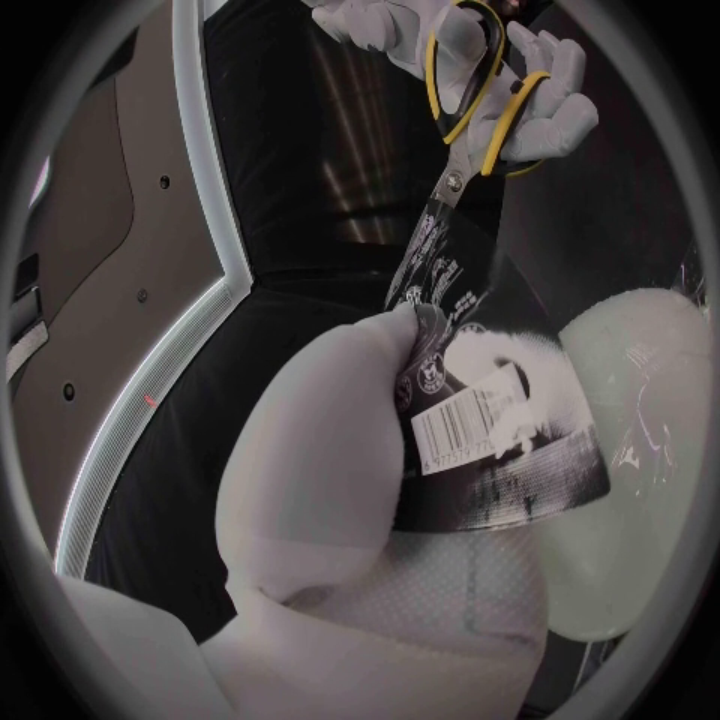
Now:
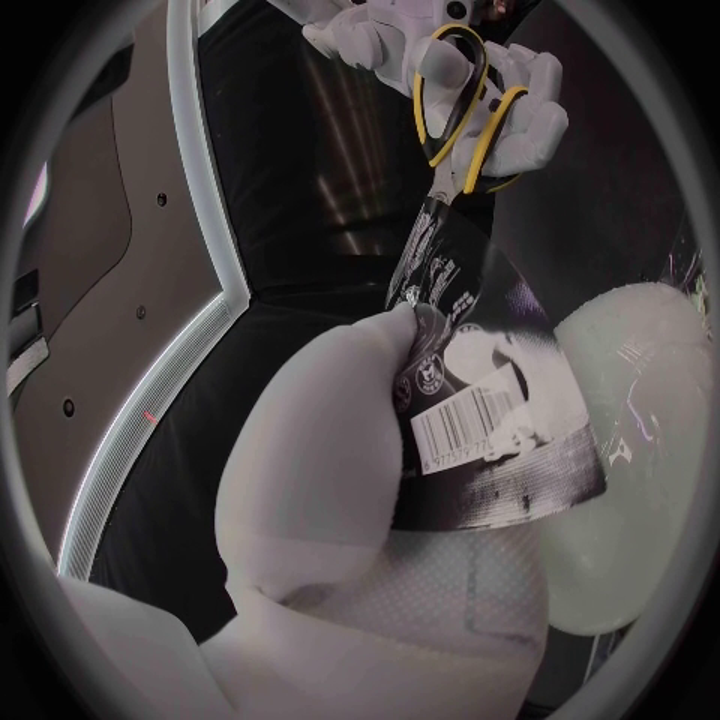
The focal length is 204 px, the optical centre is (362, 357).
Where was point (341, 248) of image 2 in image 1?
[345, 235]
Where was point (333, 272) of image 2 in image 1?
[337, 259]
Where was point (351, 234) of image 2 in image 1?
[356, 222]
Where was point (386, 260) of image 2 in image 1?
[391, 248]
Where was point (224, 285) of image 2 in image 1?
[226, 270]
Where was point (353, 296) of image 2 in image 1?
[356, 284]
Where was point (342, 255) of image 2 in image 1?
[346, 243]
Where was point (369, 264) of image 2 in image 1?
[374, 252]
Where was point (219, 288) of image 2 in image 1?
[221, 273]
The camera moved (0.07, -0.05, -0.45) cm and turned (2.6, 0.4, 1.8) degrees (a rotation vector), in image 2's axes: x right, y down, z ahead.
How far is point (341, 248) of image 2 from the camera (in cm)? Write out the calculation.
Same point in image 1: (345, 235)
Lens distortion: too large to triangulate
Depth: about 105.0 cm
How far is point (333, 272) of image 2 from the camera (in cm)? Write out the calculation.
Same point in image 1: (337, 259)
Lens distortion: too large to triangulate
Depth: about 114.3 cm
